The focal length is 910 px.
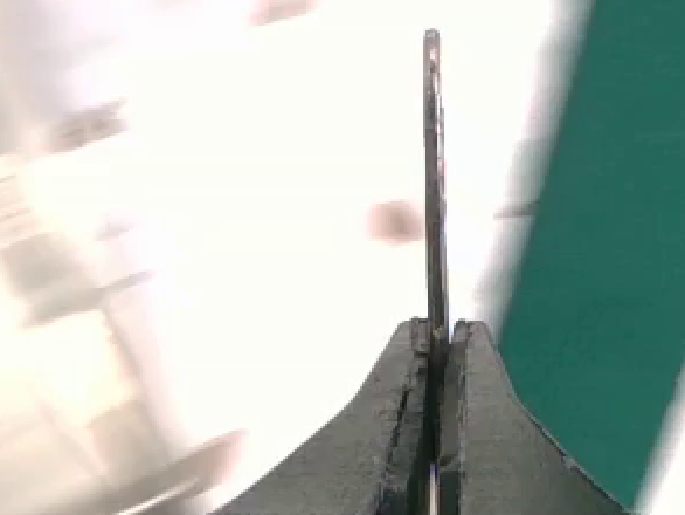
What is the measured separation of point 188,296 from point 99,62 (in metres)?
0.06

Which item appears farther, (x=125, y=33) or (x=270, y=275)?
(x=270, y=275)

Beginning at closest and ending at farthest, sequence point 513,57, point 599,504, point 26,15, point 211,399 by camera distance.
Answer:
point 599,504
point 26,15
point 513,57
point 211,399

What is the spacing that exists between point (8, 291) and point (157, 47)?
63 mm

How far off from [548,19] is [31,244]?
0.419 feet

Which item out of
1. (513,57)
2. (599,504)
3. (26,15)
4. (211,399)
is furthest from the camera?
(211,399)

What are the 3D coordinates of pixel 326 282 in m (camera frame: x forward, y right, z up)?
(0.234, -0.003, -0.006)

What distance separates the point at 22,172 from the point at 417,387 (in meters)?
0.12

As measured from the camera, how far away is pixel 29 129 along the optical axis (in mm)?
197

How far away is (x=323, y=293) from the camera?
236mm

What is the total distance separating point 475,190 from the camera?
0.23 m

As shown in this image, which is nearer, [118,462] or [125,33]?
[125,33]

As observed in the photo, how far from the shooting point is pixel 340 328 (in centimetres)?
24.2

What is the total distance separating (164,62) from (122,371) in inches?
3.03

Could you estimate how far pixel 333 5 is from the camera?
200 millimetres

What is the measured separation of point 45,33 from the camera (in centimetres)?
18.9

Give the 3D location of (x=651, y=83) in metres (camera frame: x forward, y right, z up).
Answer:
(0.230, 0.081, 0.046)

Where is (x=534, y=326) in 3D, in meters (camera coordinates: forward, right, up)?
(0.259, 0.055, -0.020)

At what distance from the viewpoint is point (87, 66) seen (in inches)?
7.63

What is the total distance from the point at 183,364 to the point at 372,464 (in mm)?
150

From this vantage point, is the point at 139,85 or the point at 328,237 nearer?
the point at 139,85

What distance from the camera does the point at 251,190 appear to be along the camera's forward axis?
0.22 meters

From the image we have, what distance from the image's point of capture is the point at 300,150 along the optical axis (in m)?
0.21
